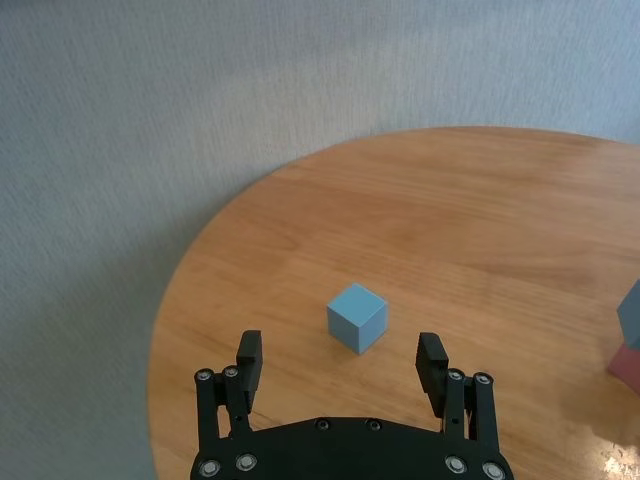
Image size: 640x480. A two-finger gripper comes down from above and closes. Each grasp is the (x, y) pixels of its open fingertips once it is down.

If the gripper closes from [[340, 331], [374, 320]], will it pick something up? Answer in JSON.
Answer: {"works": false, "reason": "too_narrow"}

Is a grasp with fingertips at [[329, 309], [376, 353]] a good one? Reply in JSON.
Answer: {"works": true}

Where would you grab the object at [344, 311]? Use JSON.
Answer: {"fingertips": [[319, 336], [394, 315]]}

